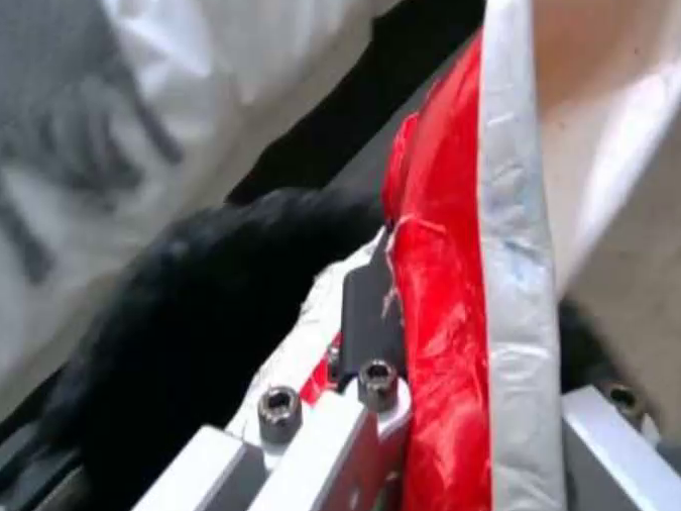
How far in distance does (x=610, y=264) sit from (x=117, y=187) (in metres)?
0.603

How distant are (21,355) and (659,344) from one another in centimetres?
64.7

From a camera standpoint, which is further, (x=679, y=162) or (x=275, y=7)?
(x=679, y=162)

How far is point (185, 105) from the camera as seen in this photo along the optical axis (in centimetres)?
51.3

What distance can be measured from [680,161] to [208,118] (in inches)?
26.63

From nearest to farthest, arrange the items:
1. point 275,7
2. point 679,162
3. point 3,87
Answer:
point 3,87 < point 275,7 < point 679,162

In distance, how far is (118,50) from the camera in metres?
0.480

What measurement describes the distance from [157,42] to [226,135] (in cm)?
9.8

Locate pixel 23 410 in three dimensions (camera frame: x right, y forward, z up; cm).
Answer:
(-30.9, 49.3, -11.4)

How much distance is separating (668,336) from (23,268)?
2.149 ft

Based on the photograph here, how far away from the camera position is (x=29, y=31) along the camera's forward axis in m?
0.448

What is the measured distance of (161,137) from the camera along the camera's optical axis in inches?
19.72

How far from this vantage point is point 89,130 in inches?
18.35

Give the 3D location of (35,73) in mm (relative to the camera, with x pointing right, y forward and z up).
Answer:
(-270, 449, 121)

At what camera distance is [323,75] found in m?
0.642

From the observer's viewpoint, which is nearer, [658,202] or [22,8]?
[22,8]

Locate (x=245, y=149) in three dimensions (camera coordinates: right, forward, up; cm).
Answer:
(-11.4, 60.4, 9.6)

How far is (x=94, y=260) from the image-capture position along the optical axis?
0.483 meters

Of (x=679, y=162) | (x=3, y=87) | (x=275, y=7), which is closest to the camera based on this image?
(x=3, y=87)

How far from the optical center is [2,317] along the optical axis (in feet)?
1.431

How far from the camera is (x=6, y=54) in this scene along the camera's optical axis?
1.442 ft

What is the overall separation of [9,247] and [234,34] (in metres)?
0.268

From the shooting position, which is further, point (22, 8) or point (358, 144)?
point (358, 144)
